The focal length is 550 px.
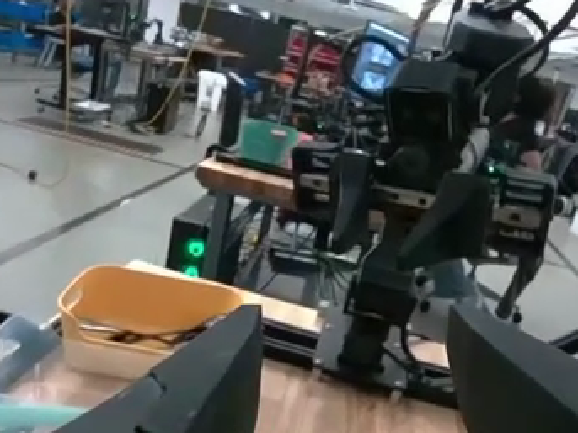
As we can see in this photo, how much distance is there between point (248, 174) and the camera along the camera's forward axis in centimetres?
179.4

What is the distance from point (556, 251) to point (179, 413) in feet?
16.868

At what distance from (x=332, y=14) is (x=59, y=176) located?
2753 mm

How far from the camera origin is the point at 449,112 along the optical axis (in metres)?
0.356

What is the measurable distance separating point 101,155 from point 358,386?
4.640 m

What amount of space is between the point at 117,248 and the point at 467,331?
3223 mm

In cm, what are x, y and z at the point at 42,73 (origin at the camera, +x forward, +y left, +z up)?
(623.1, 273.9, 159.5)

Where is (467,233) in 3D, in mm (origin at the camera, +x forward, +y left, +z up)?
(349, -116, -11)

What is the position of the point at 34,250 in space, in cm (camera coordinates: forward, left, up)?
(291.0, 133.5, -17.9)

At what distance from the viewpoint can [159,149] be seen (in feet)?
17.905

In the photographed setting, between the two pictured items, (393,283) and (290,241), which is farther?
(290,241)

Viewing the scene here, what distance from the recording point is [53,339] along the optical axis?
25.02 inches

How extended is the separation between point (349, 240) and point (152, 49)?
5.608 metres

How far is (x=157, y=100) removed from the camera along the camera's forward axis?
5939 millimetres

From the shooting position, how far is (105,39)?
5506 mm

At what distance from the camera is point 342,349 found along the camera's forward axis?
73.1 centimetres

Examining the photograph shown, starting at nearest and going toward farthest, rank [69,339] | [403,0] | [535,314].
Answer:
[69,339] < [535,314] < [403,0]

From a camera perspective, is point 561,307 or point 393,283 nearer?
point 393,283

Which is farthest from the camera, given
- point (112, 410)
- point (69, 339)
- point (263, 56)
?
point (263, 56)

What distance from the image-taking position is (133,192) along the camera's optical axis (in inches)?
163.92

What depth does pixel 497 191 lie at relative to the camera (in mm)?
351

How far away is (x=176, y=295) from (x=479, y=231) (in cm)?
46.8

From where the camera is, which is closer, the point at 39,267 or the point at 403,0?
the point at 39,267
